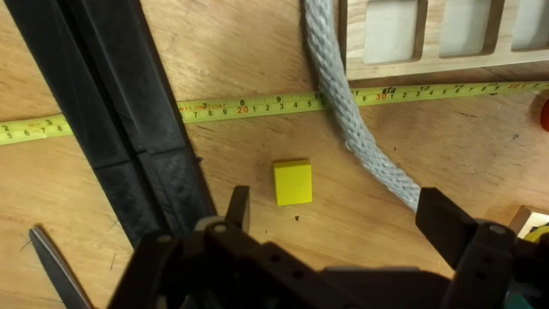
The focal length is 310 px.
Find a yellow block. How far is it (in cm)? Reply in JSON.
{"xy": [293, 182], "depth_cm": 23.1}
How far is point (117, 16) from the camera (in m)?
0.173
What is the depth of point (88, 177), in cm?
22.5
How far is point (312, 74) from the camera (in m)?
0.212
